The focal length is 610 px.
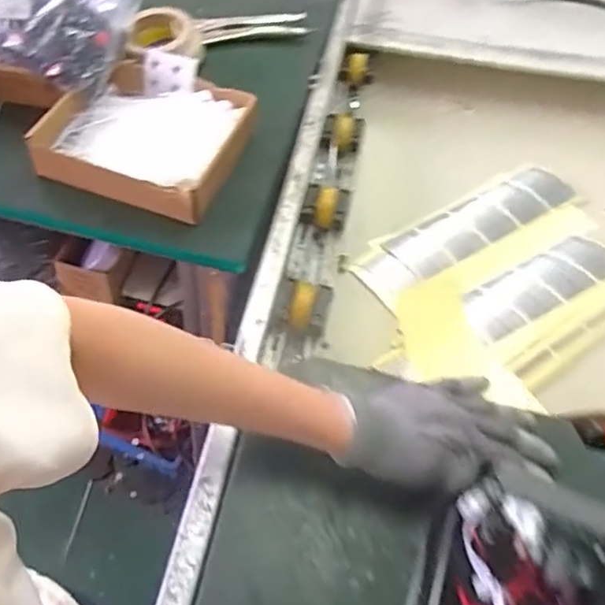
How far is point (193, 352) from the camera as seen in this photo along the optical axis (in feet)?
1.352

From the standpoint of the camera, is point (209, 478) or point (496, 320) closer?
point (209, 478)

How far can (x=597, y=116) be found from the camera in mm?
956

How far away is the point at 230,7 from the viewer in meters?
0.938

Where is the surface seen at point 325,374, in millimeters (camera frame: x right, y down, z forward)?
(17, 61, 556)

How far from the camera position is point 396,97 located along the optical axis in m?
0.945

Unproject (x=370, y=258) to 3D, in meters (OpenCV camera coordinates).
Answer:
(0.079, -0.056, 0.761)

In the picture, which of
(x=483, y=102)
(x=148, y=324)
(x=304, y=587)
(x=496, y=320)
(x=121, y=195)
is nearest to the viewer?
(x=148, y=324)

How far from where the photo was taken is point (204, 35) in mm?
856

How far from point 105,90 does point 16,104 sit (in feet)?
0.443

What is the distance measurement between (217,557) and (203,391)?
0.411 ft

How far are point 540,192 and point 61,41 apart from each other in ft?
2.125

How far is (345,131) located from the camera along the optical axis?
0.805 metres

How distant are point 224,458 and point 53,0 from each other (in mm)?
599

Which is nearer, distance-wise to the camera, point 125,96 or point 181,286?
point 125,96

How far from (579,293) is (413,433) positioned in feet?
1.169

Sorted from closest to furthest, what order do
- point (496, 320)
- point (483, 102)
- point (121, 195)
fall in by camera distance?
point (121, 195) < point (496, 320) < point (483, 102)

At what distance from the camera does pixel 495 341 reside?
0.684 meters

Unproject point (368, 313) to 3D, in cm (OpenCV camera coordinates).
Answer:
(7.3, 0.9, 74.1)

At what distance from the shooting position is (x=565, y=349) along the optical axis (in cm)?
69.2

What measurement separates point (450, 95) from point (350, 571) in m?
0.733

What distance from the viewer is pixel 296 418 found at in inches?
17.73

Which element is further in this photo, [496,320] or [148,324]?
[496,320]
